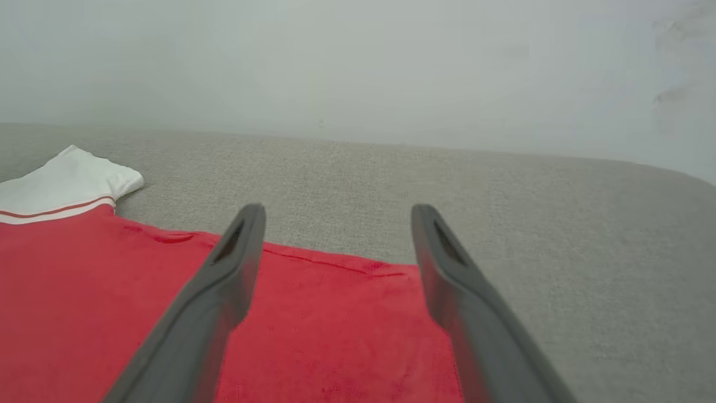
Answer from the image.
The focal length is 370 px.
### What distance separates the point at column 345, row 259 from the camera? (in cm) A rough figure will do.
26

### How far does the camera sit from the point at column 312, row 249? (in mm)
275

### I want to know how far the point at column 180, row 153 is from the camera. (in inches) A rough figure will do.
15

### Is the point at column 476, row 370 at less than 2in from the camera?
no

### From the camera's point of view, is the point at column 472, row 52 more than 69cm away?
no

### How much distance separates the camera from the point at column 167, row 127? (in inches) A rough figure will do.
25

